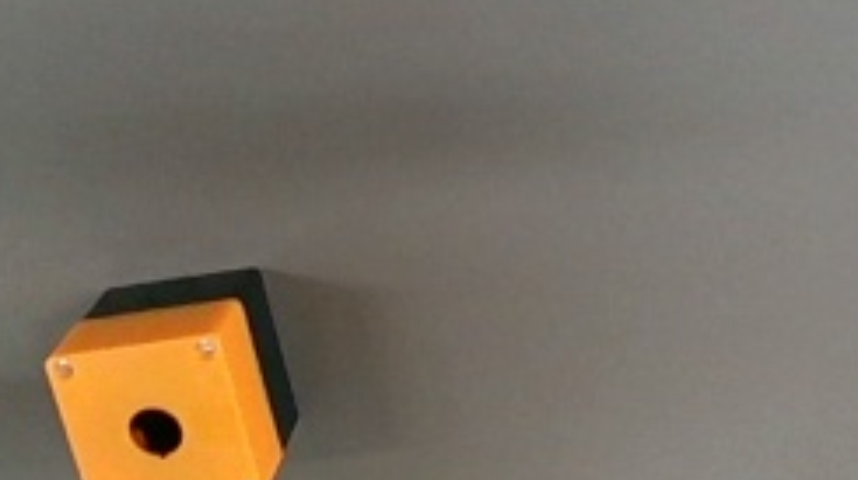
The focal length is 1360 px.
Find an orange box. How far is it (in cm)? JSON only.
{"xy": [173, 383], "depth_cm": 53.4}
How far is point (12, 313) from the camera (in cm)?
59.5
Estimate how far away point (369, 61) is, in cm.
56.2
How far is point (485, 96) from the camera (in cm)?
56.5
